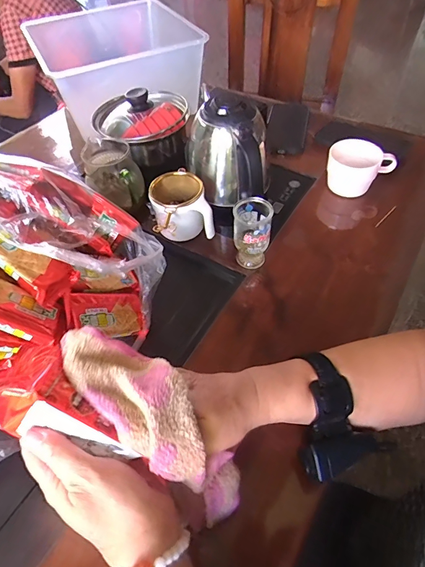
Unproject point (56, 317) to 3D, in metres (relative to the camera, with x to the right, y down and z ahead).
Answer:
(-0.159, 0.034, 0.376)

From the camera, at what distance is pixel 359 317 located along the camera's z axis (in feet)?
1.545

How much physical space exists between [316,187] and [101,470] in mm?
525

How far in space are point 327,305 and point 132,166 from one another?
14.23 inches

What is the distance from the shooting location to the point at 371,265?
0.511 meters

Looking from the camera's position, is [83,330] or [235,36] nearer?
[83,330]

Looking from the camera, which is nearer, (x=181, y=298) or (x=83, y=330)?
(x=83, y=330)

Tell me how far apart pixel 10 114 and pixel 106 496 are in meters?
1.498

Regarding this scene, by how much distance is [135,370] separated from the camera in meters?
0.308

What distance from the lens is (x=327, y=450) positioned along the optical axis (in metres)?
0.332

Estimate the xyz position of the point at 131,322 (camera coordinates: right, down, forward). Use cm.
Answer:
(-9.9, 4.7, 44.9)

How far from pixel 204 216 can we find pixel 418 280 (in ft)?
3.828

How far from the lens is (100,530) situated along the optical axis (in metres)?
0.245

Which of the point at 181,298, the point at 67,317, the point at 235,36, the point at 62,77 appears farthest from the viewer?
the point at 235,36

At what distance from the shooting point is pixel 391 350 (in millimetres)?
353

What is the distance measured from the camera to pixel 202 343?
0.444m

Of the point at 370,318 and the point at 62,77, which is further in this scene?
the point at 62,77

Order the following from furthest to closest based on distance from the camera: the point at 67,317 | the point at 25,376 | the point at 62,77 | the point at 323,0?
1. the point at 323,0
2. the point at 62,77
3. the point at 67,317
4. the point at 25,376

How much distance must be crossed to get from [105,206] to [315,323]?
0.298 meters

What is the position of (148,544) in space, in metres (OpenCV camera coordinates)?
(-0.043, 0.174, 0.245)

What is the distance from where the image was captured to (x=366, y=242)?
0.539m

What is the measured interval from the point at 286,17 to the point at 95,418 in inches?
62.03

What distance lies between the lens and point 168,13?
2.714ft
